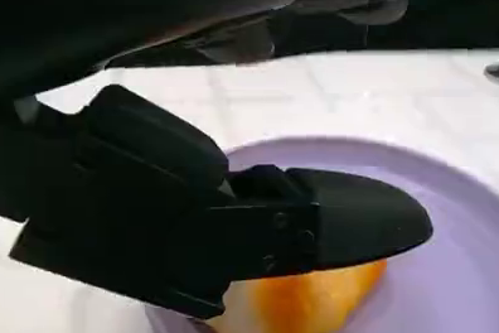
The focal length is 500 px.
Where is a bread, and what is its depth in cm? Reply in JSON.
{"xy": [300, 305], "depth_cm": 19.9}
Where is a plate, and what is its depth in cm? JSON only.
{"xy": [470, 329], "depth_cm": 23.3}
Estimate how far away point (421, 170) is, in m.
0.327
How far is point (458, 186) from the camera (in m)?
0.314
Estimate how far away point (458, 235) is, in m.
0.294
